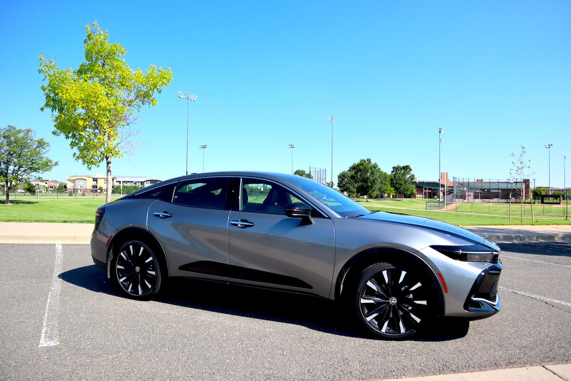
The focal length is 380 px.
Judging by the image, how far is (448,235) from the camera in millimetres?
3516

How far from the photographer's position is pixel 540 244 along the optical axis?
11188 mm

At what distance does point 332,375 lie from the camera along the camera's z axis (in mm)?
2766

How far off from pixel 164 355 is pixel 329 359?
4.45 feet

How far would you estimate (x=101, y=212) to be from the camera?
197 inches

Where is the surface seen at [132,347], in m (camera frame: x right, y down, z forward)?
(-1.31, 1.35, 3.22)

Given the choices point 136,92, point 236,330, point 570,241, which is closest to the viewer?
point 236,330

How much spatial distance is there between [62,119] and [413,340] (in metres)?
16.2

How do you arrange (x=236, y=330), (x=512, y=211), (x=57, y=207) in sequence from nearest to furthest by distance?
(x=236, y=330) → (x=57, y=207) → (x=512, y=211)

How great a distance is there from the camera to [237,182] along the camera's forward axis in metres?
4.38

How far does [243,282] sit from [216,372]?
1.25 m

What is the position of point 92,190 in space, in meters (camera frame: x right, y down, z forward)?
(-38.90, -0.05, 75.50)

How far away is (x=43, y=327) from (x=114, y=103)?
46.4 ft

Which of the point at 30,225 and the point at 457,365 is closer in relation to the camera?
the point at 457,365

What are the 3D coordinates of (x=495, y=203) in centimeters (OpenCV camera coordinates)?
(3466, 216, 6194)

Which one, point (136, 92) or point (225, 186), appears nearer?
point (225, 186)

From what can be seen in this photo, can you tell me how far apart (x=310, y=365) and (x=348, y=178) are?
6743 cm

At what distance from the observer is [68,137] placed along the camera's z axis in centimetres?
1603

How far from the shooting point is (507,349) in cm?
330

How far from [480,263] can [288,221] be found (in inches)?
71.6

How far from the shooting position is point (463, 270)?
329 cm

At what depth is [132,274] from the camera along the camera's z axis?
4.61 metres
